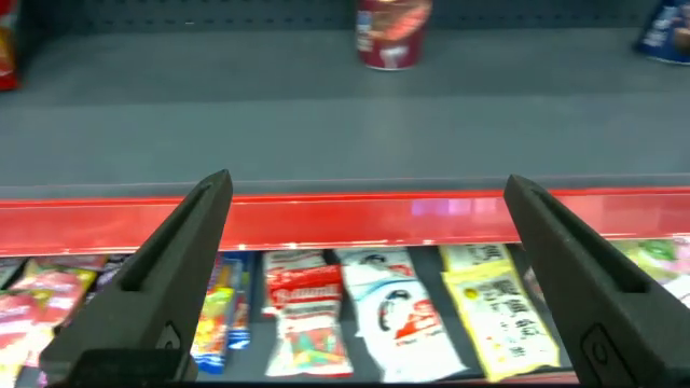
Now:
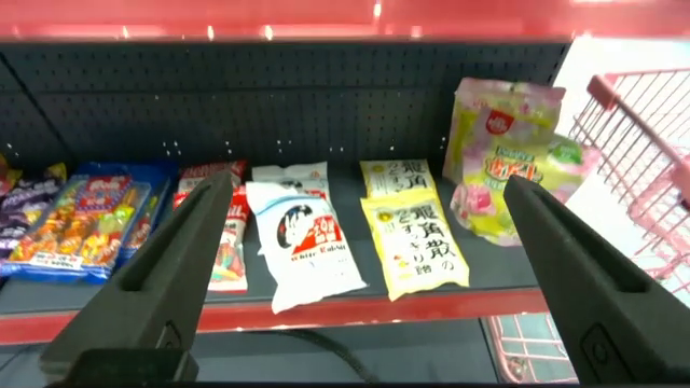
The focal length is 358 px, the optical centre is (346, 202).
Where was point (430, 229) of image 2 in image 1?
[516, 306]
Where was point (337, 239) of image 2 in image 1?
[436, 323]
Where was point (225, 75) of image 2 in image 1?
hidden
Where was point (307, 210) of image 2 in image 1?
[405, 295]
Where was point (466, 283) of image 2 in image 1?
[557, 364]
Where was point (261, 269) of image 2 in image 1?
[362, 352]
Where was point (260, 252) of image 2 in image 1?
[359, 334]
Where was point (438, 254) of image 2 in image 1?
[528, 335]
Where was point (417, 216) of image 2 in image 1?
[501, 292]
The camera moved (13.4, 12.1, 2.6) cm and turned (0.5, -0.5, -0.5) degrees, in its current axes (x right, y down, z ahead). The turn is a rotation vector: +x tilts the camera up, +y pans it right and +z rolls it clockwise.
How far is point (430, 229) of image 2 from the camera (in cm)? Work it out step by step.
Match in image 1: (516, 306)
Lens distortion: small
Corrected for the turn = (516, 306) rotated by (-0.5, 0.5, 0.5) degrees = (519, 311)
Disparity in x = 519 - 430 = 89 px
Pixels from centre = 519 - 346 = 173 px
Depth = (focal length · move right - pixels from centre · move ahead) / disparity = (358 · 13.4 - 173 · 2.6) / 89 = (4797.2 - 449.8) / 89 = 4347.4 / 89 = 48.8 cm
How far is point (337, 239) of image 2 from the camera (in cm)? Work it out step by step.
Match in image 1: (436, 323)
Lens distortion: small
Corrected for the turn = (436, 323) rotated by (-0.5, 0.5, 0.5) degrees = (439, 328)
Disparity in x = 439 - 337 = 102 px
Pixels from centre = 439 - 346 = 93 px
Depth = (focal length · move right - pixels from centre · move ahead) / disparity = (358 · 13.4 - 93 · 2.6) / 102 = (4797.2 - 241.8) / 102 = 4555.4 / 102 = 44.7 cm
